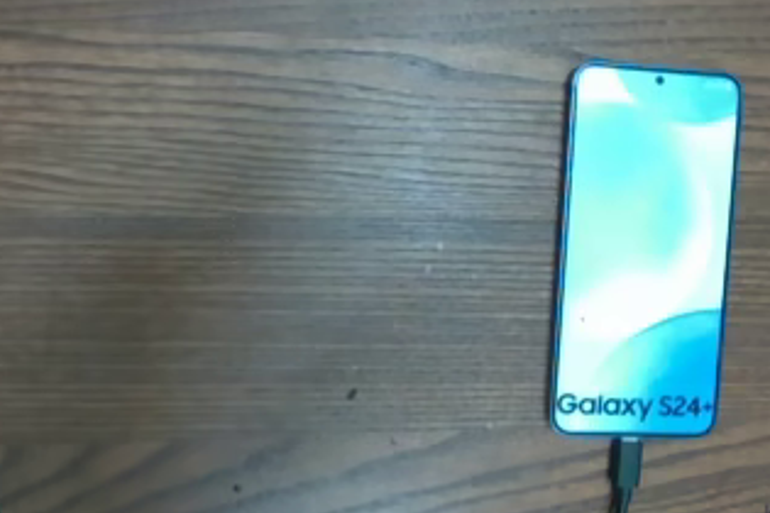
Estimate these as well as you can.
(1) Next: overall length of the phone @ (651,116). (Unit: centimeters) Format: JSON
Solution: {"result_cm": 15.7}
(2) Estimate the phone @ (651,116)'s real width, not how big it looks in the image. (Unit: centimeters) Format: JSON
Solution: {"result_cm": 7.5}
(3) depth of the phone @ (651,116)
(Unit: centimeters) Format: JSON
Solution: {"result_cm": 33.4}
